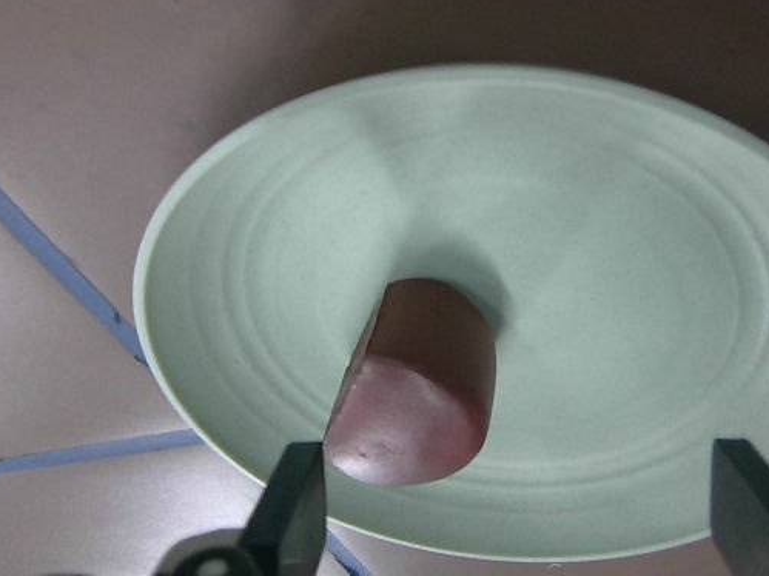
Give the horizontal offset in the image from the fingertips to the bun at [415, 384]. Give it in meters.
Left by 0.023 meters
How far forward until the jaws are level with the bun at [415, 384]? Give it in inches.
0.7 inches
